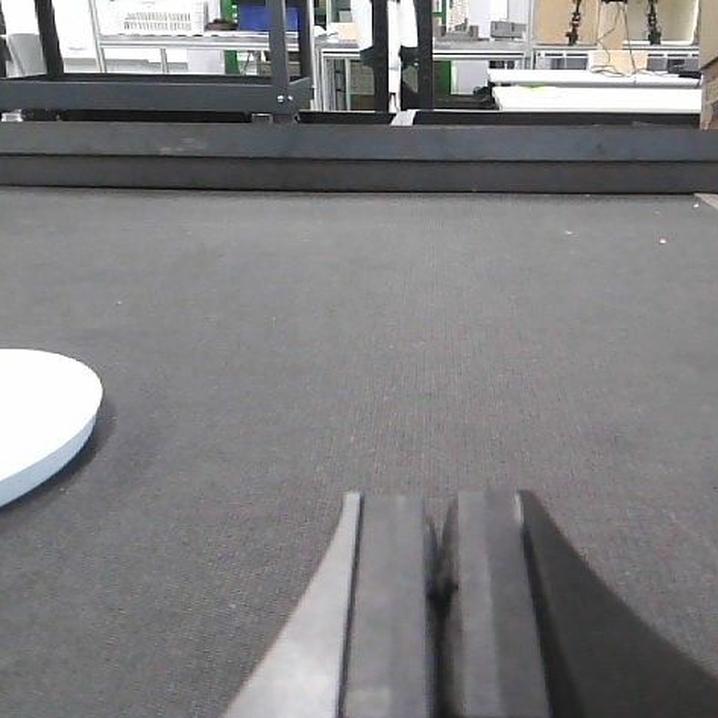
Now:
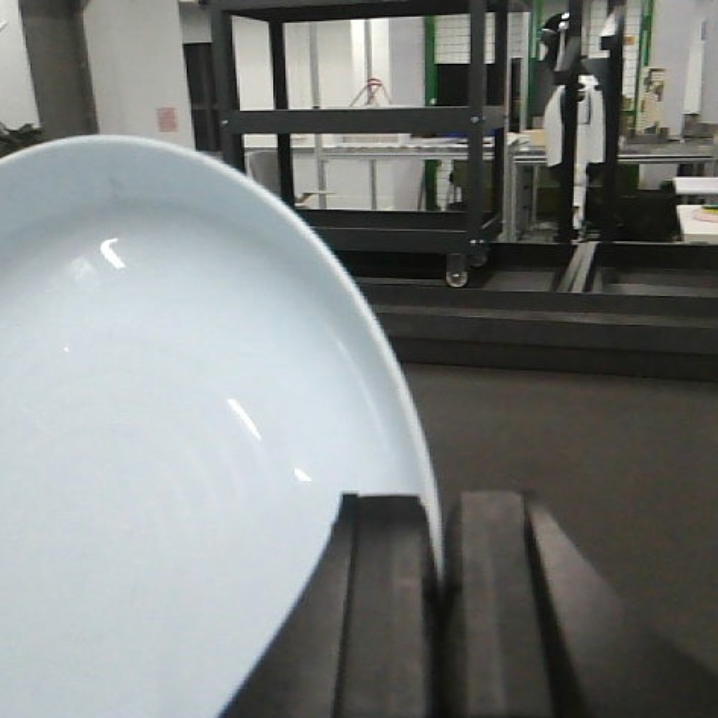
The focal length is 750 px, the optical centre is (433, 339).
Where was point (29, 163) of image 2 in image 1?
out of view
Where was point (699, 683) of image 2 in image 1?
on the gripper
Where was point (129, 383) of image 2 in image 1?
out of view
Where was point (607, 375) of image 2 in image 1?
[440, 192]
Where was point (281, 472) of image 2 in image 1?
out of view
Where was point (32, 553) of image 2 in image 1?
out of view
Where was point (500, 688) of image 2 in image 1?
on the gripper
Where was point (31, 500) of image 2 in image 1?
out of view
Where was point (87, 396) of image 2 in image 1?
out of view
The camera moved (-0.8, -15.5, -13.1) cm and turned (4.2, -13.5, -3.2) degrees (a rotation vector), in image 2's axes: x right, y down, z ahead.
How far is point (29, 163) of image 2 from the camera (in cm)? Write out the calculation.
In image 1: out of view, so can't triangulate
Depth by eye ≈ 17.8 cm
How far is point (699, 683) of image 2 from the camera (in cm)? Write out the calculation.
In image 1: it moves with the camera, so can't triangulate
Depth by eye ≈ 6.9 cm
